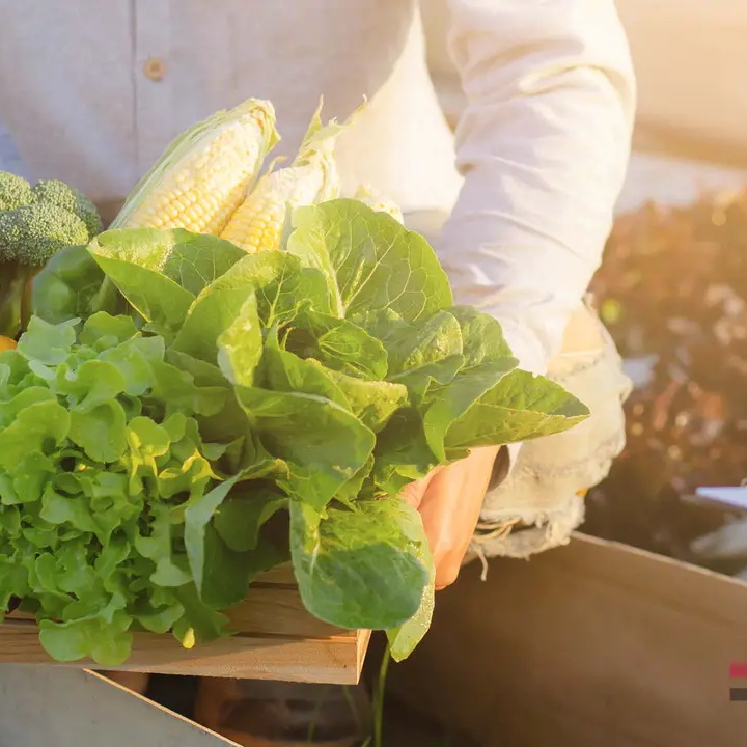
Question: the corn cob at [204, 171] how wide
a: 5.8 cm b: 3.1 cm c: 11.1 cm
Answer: a

